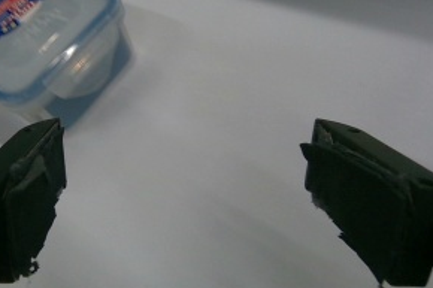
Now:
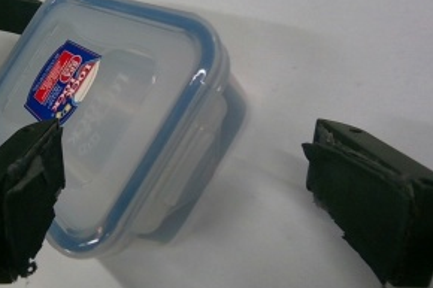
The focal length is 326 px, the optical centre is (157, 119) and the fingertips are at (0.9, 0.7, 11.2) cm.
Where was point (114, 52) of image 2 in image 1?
out of view
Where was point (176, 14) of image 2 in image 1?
out of view
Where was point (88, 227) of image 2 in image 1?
[16, 90]
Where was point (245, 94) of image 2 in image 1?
[131, 44]
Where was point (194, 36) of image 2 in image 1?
out of view
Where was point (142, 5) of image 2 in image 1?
out of view
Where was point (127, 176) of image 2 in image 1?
[50, 61]
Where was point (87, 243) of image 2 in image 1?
[13, 97]
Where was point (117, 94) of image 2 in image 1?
[51, 19]
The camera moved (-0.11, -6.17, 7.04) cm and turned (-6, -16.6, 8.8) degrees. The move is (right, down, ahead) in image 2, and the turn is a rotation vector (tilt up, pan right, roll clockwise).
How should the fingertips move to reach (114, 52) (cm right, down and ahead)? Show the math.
In image 1: out of view, so can't triangulate
Depth ≈ 12.8 cm
Right of the camera = (x - centre x) · depth / focal length = (114 - 157) · 12.8 / 326 = -1.7 cm
Down from the camera = (y - centre y) · depth / focal length = (52 - 119) · 12.8 / 326 = -2.6 cm
From the fingertips = (right, down, depth) - fingertips = (-1.7, -2.6, 12.8) - (0.9, 0.7, 11.2) = (-2.6, -3.3, 1.6) cm
Between the fingers? no
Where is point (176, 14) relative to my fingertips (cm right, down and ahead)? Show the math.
In image 1: out of view, so can't triangulate
Depth ≈ 11.8 cm
Right of the camera = (x - centre x) · depth / focal length = (176 - 157) · 11.8 / 326 = 0.7 cm
Down from the camera = (y - centre y) · depth / focal length = (14 - 119) · 11.8 / 326 = -3.8 cm
From the fingertips = (right, down, depth) - fingertips = (0.7, -3.8, 11.8) - (0.9, 0.7, 11.2) = (-0.2, -4.5, 0.6) cm
Between the fingers? no
